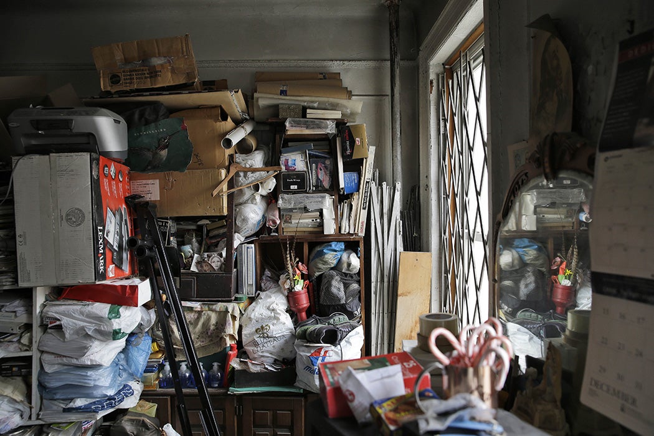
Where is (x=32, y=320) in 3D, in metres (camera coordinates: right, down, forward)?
(-1.61, 0.56, 2.32)

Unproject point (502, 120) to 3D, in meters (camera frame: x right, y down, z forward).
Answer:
(0.66, -0.36, 1.59)

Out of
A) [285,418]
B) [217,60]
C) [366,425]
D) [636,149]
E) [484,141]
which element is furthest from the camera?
[217,60]

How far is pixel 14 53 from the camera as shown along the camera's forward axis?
11.2ft

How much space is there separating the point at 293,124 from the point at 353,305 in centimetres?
139

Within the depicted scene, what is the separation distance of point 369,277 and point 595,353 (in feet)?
7.98

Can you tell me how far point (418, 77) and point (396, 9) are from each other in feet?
1.77

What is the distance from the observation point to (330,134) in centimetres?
312

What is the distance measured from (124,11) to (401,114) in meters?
2.38

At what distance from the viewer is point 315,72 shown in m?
3.41

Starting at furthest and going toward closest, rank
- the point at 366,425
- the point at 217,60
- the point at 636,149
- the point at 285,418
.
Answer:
the point at 217,60 > the point at 285,418 > the point at 366,425 > the point at 636,149

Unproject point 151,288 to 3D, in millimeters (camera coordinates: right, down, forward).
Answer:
(-1018, 410, 2471)

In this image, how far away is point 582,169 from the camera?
102 cm

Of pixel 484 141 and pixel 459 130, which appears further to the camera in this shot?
pixel 459 130

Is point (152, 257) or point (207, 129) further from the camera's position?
point (207, 129)

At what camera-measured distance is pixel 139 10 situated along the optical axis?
11.2ft

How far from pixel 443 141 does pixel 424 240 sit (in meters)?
0.77

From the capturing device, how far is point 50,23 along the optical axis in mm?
3426

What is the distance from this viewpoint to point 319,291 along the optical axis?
323 centimetres

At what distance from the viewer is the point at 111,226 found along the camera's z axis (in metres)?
2.47

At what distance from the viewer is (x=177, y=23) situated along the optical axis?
3.45 m

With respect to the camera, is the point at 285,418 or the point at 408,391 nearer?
the point at 408,391

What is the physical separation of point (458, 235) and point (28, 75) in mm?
3439
